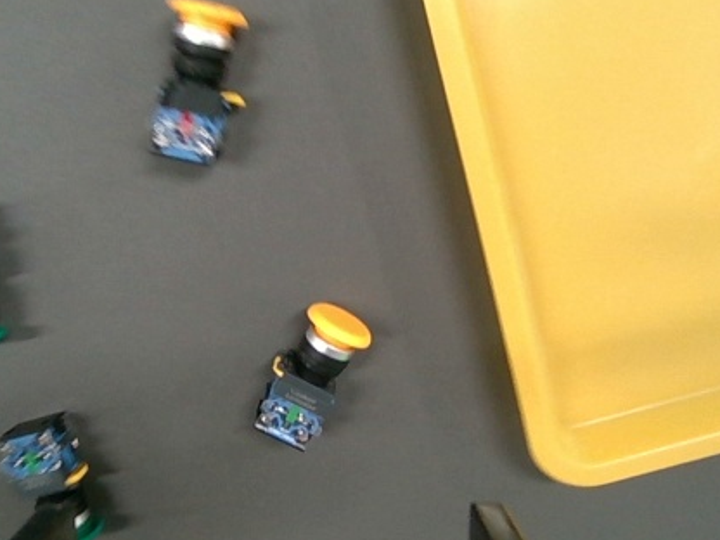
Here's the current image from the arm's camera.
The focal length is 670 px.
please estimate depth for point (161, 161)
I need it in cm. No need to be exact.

I'd say 36 centimetres.

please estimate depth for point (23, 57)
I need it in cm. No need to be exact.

I'd say 35 centimetres.

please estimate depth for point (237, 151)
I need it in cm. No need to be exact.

I'd say 37 centimetres.

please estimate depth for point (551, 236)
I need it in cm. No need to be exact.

I'd say 39 centimetres.

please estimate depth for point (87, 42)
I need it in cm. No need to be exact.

I'd say 35 centimetres.

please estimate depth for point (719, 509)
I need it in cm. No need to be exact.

I'd say 44 centimetres.

